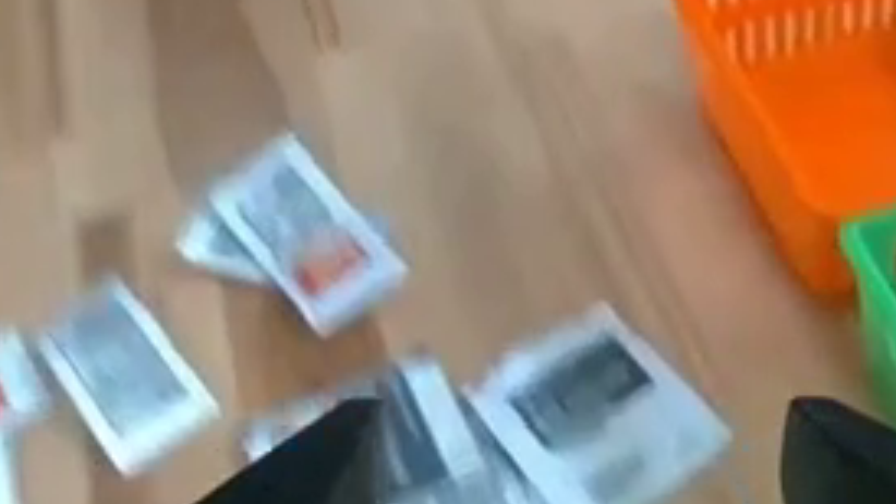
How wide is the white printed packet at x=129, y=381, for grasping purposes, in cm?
3.2
